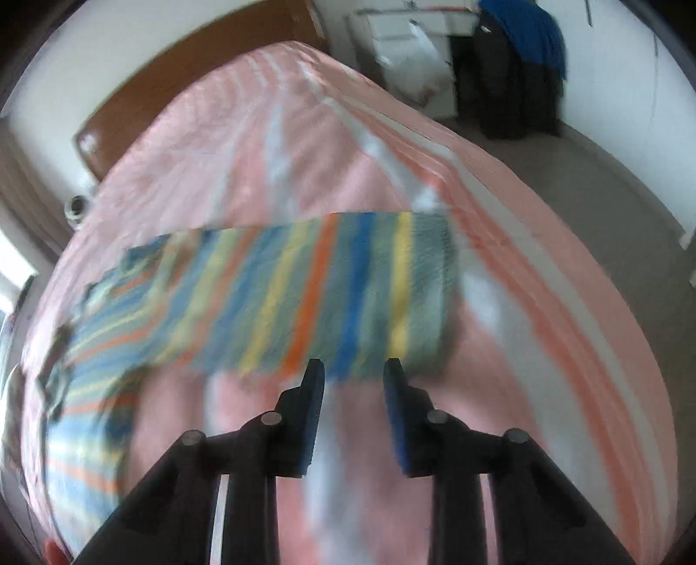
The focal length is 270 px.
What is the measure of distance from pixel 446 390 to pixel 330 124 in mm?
369

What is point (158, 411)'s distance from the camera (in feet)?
0.530

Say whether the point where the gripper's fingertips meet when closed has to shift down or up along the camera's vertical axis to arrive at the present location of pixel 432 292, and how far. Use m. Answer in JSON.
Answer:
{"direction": "up", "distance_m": 0.040}

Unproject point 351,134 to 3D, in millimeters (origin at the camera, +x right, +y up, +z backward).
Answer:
(-1, 215, -303)

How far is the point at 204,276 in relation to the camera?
0.222 meters

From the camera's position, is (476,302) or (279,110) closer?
(476,302)

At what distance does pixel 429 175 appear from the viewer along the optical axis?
0.229 meters

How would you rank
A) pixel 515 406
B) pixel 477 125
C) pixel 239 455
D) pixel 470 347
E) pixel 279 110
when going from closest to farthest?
pixel 239 455 → pixel 515 406 → pixel 470 347 → pixel 279 110 → pixel 477 125

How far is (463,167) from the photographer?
0.249 m

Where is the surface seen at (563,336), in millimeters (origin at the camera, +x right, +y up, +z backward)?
(122, -22, -118)

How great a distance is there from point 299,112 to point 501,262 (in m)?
0.438

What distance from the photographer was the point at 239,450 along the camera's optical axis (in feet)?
0.201

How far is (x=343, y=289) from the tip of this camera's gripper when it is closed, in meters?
0.059

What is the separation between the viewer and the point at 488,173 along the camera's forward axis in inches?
9.63

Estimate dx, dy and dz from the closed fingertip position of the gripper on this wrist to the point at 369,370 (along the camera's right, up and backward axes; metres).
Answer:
(0.008, -0.002, -0.009)

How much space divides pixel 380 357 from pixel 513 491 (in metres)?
0.100

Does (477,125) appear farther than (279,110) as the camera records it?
Yes

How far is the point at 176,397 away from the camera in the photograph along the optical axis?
0.165 meters

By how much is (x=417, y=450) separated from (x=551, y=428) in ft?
0.252

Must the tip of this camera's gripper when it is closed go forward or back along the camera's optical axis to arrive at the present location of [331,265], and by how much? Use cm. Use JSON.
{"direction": "forward", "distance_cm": 5.1}

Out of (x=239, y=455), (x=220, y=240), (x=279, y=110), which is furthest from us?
(x=279, y=110)

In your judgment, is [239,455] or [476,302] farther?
[476,302]

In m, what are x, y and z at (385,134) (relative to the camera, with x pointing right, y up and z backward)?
(0.044, 0.218, -0.306)

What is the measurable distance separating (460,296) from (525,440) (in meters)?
0.094

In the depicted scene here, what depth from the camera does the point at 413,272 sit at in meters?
0.162

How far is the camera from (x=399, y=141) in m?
0.291
